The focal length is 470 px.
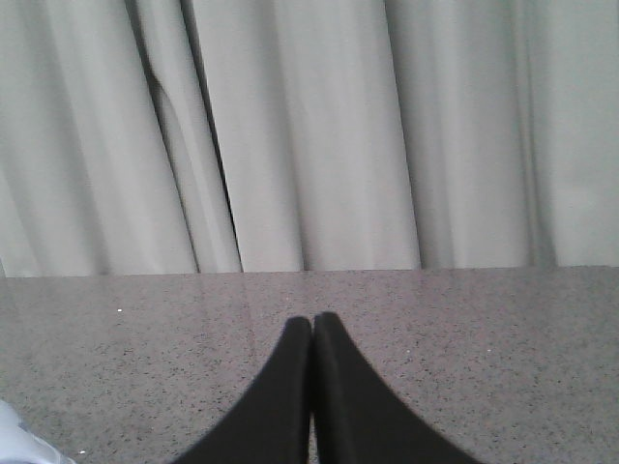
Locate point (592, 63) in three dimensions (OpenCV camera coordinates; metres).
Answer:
(0.311, -0.177, 0.532)

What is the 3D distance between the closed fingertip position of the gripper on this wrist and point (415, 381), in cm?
32.6

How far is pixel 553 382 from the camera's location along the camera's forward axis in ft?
1.276

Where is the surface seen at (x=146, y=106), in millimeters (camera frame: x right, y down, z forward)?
(-239, -166, 684)

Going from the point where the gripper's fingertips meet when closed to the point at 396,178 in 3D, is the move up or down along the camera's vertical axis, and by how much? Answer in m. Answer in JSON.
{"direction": "up", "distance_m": 0.088}

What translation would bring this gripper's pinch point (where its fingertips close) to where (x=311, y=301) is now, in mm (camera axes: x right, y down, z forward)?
(-2, 67, 473)

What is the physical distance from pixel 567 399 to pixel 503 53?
14.99 inches

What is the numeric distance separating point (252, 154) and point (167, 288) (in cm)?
23.5

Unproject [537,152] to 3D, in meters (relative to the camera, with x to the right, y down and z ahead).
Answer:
(0.274, -0.085, 0.584)

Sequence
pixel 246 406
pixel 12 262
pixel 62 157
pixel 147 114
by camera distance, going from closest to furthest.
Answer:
pixel 246 406, pixel 147 114, pixel 62 157, pixel 12 262

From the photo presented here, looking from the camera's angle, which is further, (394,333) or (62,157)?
(62,157)

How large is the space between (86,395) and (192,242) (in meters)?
0.310

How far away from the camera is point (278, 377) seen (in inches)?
3.34

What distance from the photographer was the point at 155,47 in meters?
0.652

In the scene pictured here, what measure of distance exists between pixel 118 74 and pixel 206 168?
17.6 cm

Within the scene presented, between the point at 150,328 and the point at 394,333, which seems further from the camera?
the point at 150,328

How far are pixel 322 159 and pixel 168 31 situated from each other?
0.265 meters

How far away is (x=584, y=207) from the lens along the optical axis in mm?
575

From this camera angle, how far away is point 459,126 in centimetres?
57.6

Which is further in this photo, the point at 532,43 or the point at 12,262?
the point at 12,262

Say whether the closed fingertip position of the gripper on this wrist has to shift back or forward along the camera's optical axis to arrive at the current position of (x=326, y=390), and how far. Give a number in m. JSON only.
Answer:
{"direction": "back", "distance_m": 0.033}

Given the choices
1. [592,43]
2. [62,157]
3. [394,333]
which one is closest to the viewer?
[394,333]

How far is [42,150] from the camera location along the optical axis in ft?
2.405

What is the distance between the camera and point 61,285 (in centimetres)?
76.8

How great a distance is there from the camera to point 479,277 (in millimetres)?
594

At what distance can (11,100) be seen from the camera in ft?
2.348

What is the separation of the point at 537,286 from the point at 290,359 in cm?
53.7
